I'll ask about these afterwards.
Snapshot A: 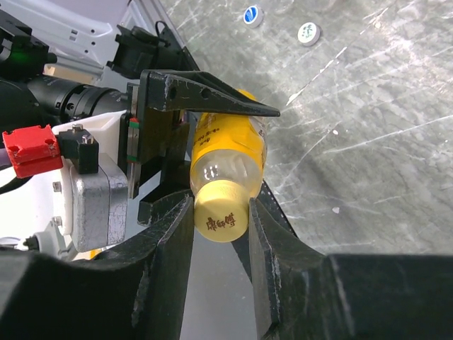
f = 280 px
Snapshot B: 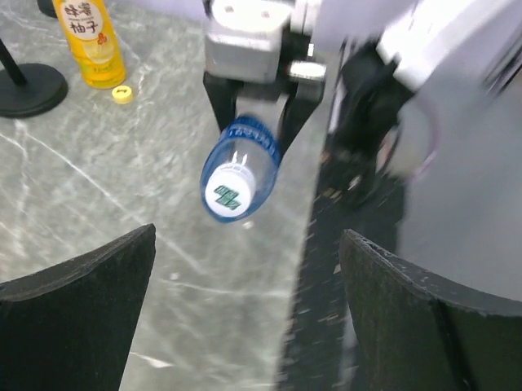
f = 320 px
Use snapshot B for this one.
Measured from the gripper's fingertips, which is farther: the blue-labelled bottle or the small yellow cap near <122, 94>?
The small yellow cap.
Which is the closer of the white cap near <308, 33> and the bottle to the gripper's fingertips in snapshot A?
The bottle.
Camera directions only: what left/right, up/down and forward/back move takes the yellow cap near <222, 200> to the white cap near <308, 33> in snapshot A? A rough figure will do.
Right 5 inches, up 8 inches, forward 10 inches.
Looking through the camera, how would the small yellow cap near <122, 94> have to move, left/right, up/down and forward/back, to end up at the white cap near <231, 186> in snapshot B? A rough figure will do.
Right 8 inches, down 6 inches, back 12 inches.
